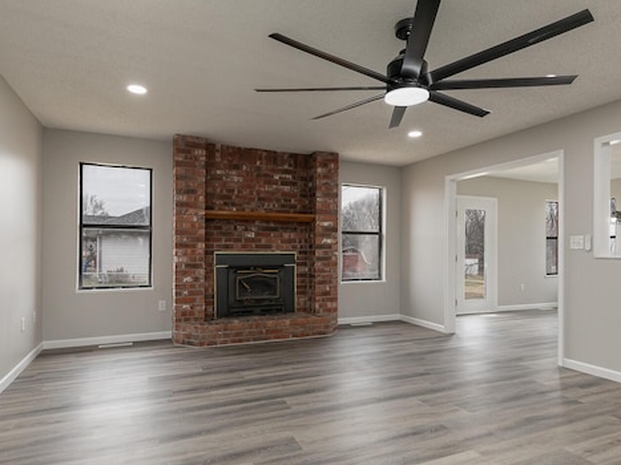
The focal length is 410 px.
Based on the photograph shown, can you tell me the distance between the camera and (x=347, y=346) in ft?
15.4

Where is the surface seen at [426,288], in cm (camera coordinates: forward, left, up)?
(594, -168, -83)

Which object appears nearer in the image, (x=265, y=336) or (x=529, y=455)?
(x=529, y=455)

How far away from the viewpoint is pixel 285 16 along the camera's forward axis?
7.77ft

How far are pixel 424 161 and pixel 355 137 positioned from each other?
1642 millimetres

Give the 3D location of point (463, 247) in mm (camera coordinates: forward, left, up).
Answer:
(7252, -2692, -279)

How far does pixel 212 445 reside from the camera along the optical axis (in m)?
2.28

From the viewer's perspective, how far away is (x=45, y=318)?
177 inches

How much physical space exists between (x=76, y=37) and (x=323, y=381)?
3.03 metres

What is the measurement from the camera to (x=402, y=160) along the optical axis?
237 inches

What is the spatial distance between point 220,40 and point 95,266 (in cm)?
334

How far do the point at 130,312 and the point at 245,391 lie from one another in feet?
7.76

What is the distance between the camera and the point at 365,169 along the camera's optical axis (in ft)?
20.6

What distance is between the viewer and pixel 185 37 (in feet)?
8.54

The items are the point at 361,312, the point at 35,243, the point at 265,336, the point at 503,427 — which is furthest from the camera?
the point at 361,312

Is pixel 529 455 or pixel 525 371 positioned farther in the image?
pixel 525 371

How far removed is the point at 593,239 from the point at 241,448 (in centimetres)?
348

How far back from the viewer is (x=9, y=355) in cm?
335

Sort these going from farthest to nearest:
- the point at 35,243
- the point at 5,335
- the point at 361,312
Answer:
the point at 361,312
the point at 35,243
the point at 5,335

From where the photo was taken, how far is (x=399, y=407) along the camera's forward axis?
2.87m

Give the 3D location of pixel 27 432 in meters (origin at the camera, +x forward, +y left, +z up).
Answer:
(2.45, 1.71, -1.21)

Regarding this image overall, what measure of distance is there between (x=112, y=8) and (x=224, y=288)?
3.55 metres

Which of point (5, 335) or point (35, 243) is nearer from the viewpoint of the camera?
point (5, 335)
